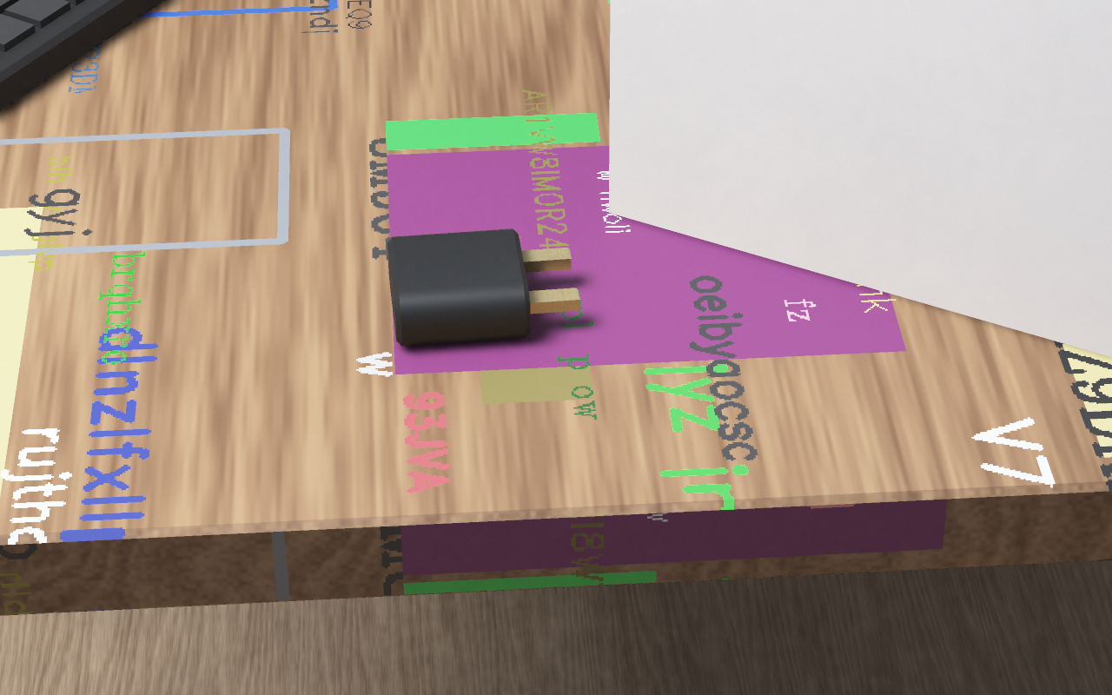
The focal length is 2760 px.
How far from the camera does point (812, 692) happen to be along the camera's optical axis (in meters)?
1.766

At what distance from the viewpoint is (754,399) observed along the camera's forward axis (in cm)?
80.6

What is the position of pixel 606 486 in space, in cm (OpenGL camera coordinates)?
(1.4, -3.9, -77.3)

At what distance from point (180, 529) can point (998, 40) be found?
0.268 m

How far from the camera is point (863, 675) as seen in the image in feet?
5.836

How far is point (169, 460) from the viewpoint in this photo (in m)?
0.784

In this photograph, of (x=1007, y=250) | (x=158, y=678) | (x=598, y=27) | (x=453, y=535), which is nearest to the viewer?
(x=453, y=535)

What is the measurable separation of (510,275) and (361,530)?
10.3cm

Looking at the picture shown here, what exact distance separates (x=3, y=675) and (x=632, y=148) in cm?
103.0

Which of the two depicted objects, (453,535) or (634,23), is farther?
(634,23)

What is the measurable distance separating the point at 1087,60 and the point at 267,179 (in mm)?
278

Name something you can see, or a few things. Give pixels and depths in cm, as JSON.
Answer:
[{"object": "charger", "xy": [470, 286], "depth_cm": 82.1}]

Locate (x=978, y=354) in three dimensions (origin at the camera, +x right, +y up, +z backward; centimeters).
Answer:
(12.6, -0.2, -82.3)

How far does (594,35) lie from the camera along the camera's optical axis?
0.980 m

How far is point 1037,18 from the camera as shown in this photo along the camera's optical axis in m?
0.771

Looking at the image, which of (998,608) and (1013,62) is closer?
(1013,62)

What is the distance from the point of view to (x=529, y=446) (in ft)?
2.586

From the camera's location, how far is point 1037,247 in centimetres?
81.2
